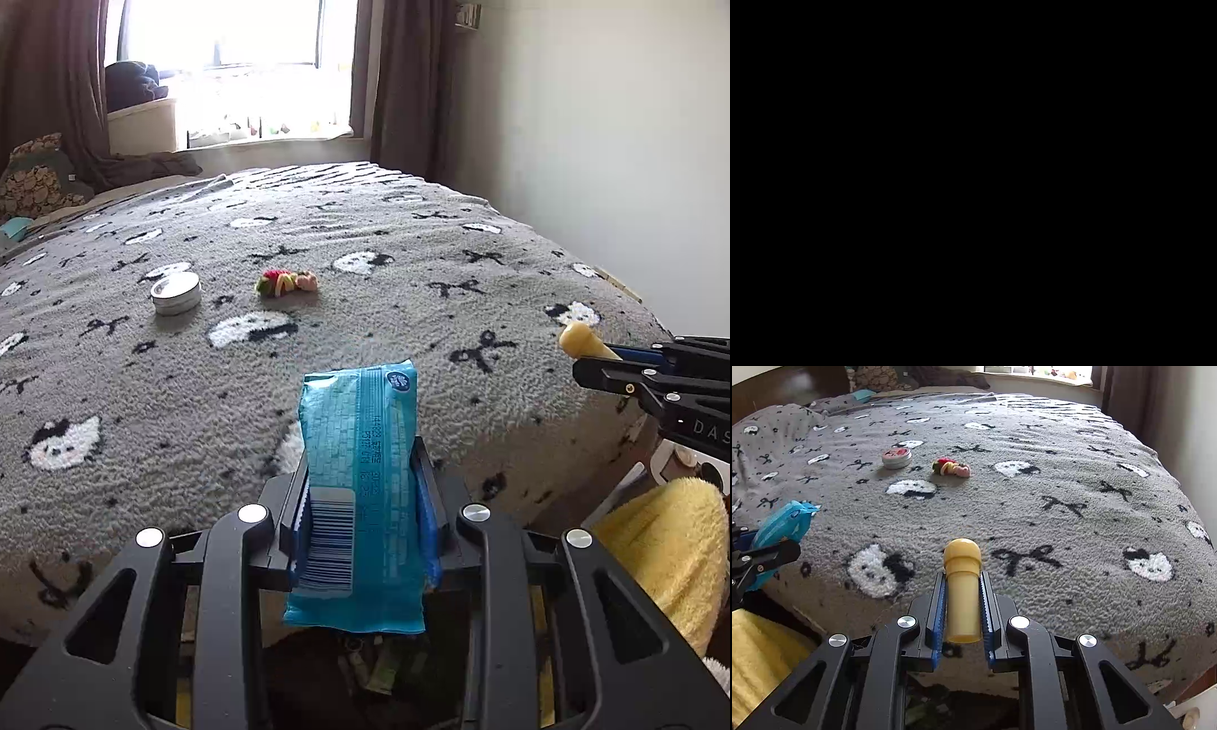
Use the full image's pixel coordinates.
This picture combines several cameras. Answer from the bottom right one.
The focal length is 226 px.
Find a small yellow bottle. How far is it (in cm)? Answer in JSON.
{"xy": [962, 587], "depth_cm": 10.7}
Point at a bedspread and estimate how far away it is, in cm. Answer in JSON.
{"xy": [1033, 511], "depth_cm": 33.6}
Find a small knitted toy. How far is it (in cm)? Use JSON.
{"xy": [951, 466], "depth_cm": 42.9}
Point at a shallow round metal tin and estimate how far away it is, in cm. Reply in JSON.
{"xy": [896, 458], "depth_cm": 46.7}
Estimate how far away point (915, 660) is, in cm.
6.3
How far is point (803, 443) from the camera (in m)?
0.78
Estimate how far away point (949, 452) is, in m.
0.52
